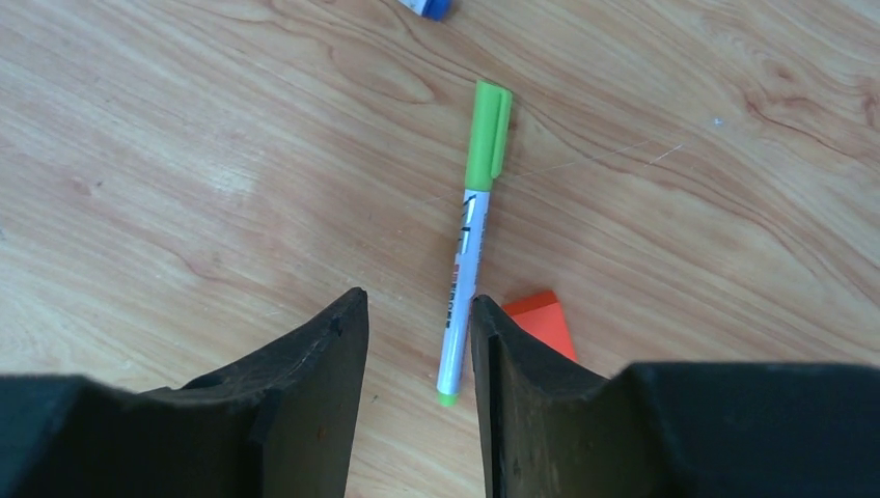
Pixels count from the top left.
Q: How much length does the green cap at (493, 98) have?
(a) 4 centimetres
(b) 8 centimetres
(c) 2 centimetres
A: (a) 4 centimetres
Q: How far from the camera would you say the green cap at (493, 98) is?
(a) 31 centimetres
(b) 59 centimetres
(c) 17 centimetres
A: (c) 17 centimetres
